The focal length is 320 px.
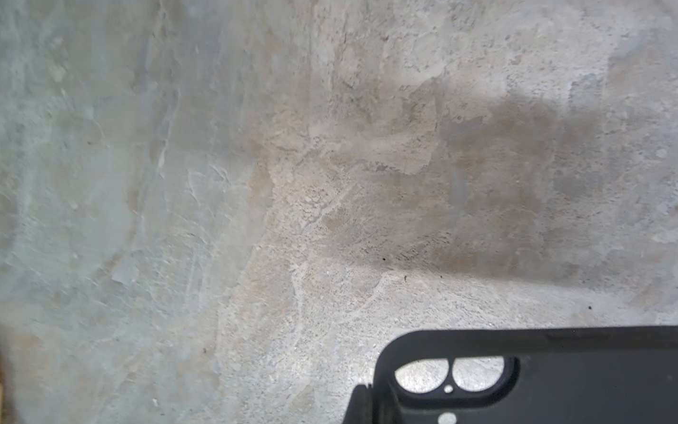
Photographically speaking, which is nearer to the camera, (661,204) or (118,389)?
(661,204)

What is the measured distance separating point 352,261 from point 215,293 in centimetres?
8.3

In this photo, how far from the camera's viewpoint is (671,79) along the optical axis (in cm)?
15.8

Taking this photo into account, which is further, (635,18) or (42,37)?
(42,37)

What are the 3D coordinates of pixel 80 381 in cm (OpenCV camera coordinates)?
(-16.0, 9.9, 21.2)

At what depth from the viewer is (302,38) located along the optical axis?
0.177 metres

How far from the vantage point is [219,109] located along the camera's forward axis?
186 millimetres

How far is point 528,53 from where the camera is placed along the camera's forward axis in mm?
165

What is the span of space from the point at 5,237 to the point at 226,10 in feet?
0.596

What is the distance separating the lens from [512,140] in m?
0.170

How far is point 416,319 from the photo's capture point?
0.609ft

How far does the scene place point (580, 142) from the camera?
166 mm

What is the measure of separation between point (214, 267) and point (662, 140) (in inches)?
10.29

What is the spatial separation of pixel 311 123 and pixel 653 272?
211 millimetres

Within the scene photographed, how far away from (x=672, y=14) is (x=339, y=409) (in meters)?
0.276

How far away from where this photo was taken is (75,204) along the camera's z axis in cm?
20.0

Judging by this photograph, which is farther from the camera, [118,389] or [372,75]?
[118,389]

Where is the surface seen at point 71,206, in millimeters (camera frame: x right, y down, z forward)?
(-155, -3, 200)

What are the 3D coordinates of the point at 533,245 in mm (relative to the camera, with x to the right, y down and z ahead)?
(112, 19, 174)

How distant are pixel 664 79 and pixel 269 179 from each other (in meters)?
0.221

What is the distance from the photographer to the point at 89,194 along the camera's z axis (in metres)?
0.199
